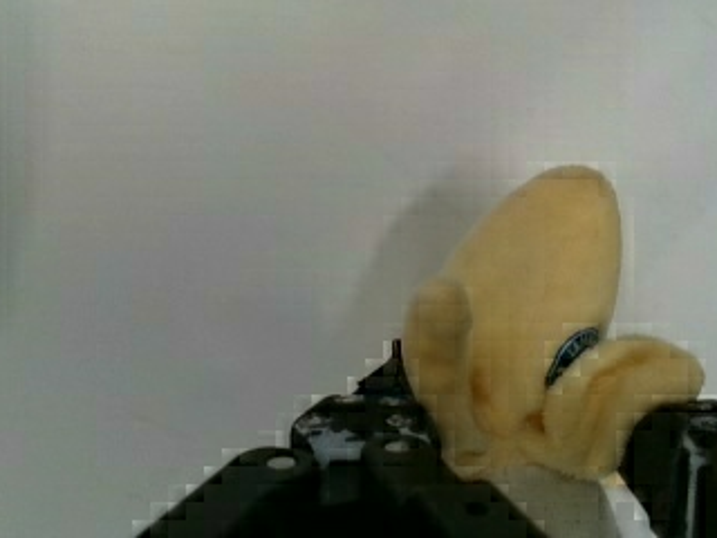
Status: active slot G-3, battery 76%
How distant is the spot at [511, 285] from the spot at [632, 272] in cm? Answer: 5.7 centimeters
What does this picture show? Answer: It shows a black gripper holding a yellowish-tan plush object in front of a plain pale surface.
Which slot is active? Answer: G-3
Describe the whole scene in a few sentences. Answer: A soft, yellowish-tan plush object with rounded, floppy parts is held between the black jaws of a gripper. A small dark oval patch or tag shows on the plush. Behind it is a plain, pale grey-white surface with a soft shadow on it.
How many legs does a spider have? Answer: Eight
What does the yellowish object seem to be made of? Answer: Soft plush fabric
